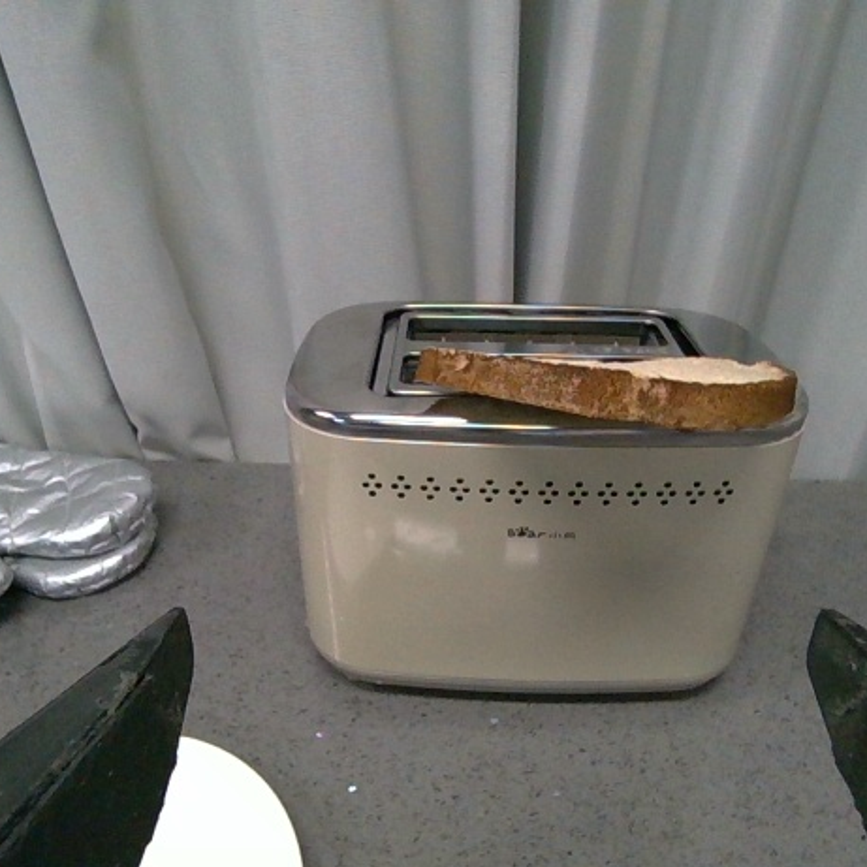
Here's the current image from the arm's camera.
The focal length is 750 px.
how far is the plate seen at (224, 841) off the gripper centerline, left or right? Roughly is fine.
left: 0.10m
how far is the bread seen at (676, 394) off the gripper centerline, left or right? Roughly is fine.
right: 0.08m
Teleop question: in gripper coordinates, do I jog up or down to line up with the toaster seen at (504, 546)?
down
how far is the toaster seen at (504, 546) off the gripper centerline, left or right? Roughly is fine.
right: 0.03m
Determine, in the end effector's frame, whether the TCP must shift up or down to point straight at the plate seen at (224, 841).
down
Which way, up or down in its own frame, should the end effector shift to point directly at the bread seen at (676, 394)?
down
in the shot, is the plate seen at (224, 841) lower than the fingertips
yes
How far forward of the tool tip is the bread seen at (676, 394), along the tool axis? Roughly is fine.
0.15m
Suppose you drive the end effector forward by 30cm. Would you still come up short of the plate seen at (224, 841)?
no
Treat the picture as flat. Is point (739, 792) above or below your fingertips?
below
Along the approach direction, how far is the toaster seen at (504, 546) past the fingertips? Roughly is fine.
0.21m
